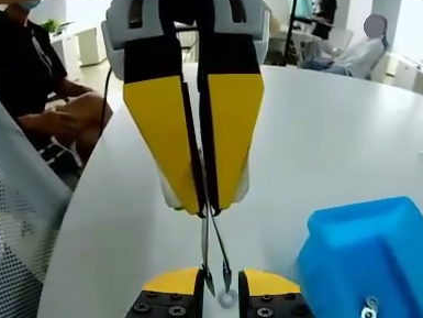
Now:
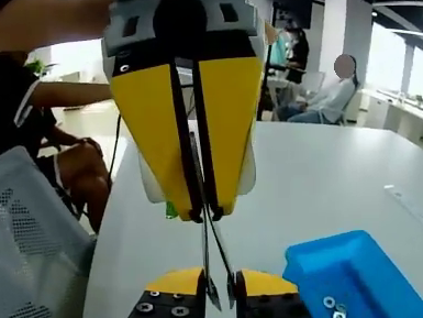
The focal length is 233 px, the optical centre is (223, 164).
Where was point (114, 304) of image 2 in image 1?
[88, 275]
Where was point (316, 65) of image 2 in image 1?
[344, 23]
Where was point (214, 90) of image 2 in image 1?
moved
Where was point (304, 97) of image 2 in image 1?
[330, 54]
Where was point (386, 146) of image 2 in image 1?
[418, 110]
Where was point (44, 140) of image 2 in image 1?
[52, 94]
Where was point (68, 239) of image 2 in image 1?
[45, 196]
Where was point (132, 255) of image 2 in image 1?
[117, 213]
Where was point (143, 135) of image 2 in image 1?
moved
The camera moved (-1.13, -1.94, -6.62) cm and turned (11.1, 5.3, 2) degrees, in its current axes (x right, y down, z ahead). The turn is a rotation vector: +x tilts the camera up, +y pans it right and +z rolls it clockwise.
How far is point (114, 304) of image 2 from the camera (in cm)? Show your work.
Same point in image 1: (88, 275)
Lens distortion: too large to triangulate
Depth ≈ 19.1 cm
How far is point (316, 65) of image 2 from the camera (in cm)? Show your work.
Same point in image 1: (344, 23)
Lens distortion: too large to triangulate
Depth ≈ 387.8 cm
